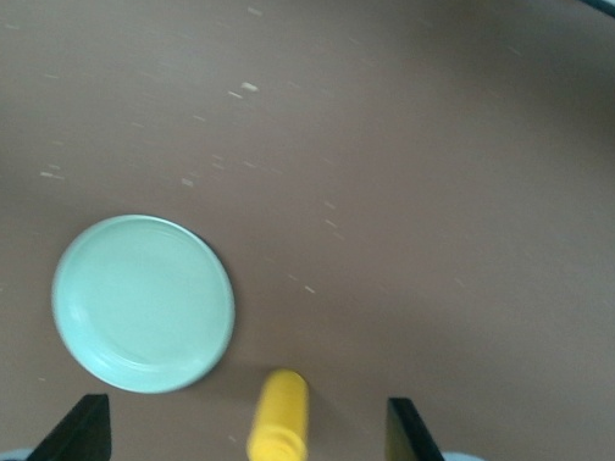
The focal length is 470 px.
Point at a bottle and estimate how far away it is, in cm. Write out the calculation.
Location: (281, 426)
Endpoints: (247, 448), (306, 448)
Span in the image = 306 - 247 = 59 px
Physical span ≈ 5.2 cm
Depth = focal length * physical span / span in the image = 470 * 5.2 / 59 = 41.4 cm
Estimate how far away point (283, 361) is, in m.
0.53
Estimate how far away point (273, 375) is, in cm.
53.1
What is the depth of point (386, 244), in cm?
51.0
